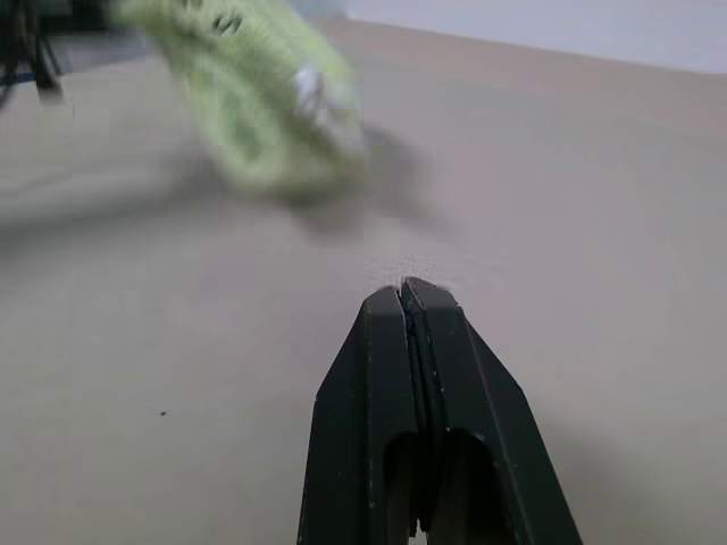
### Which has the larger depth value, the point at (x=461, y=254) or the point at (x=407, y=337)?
point at (x=461, y=254)

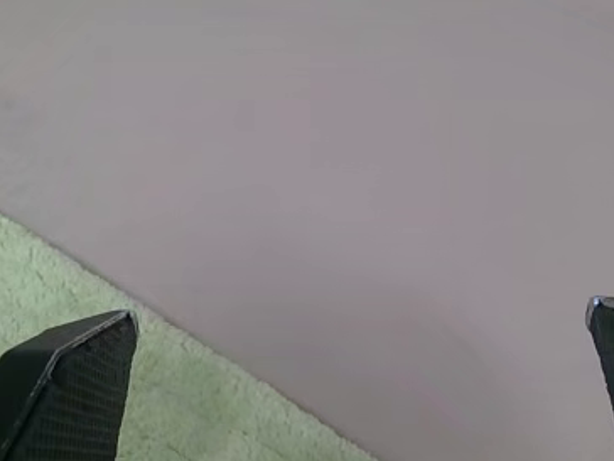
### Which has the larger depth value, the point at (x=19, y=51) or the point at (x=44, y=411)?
point at (x=19, y=51)

